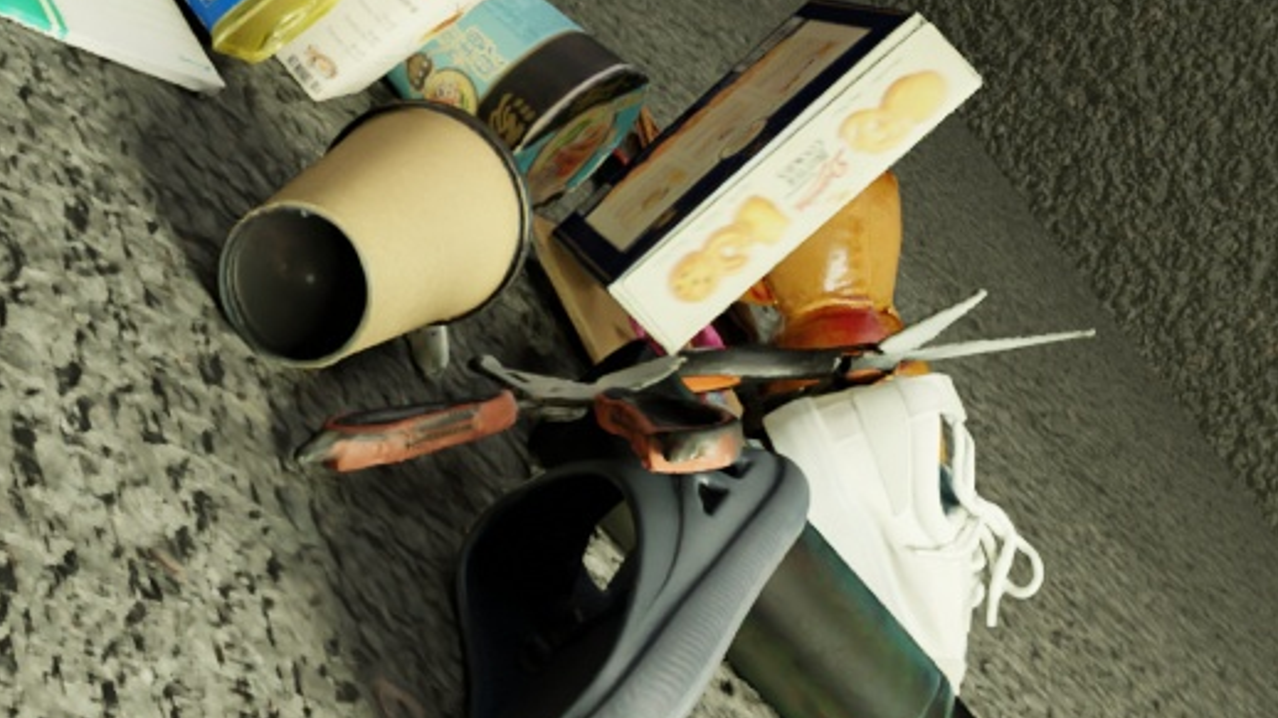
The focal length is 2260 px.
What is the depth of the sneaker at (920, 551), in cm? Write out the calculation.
Opposite edges: (806, 396), (955, 690)
Actual size across the view ≈ 15.5 cm
Size in pixels = √((955 - 806)² + (690 - 396)²) = 330 px
Distance from the camera = focal length × actual size / size in pixels = 2260 × 15.5 / 330 = 106.2 cm
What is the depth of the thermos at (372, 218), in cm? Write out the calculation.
Opposite edges: (258, 354), (500, 143)
Actual size across the view ≈ 12.2 cm
Size in pixels = √((500 - 258)² + (354 - 143)²) = 321 px
Distance from the camera = focal length × actual size / size in pixels = 2260 × 12.2 / 321 = 85.9 cm
